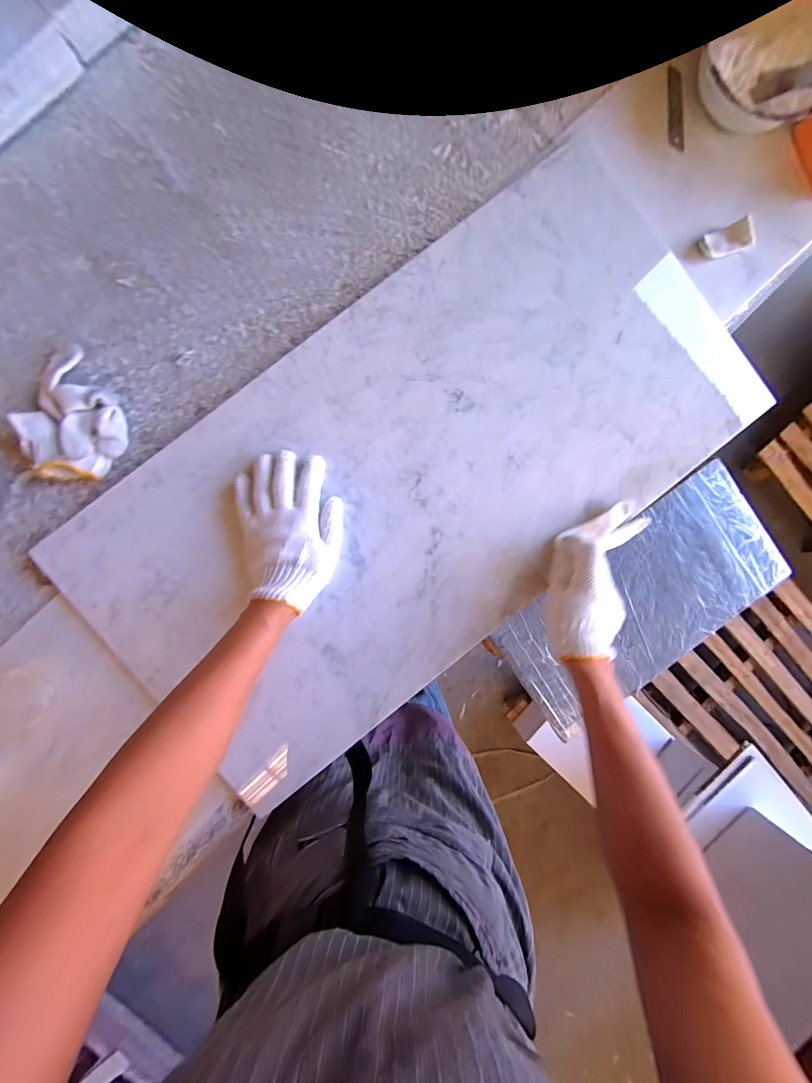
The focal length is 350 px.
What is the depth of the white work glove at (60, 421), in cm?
39.8
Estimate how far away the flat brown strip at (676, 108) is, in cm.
44.2
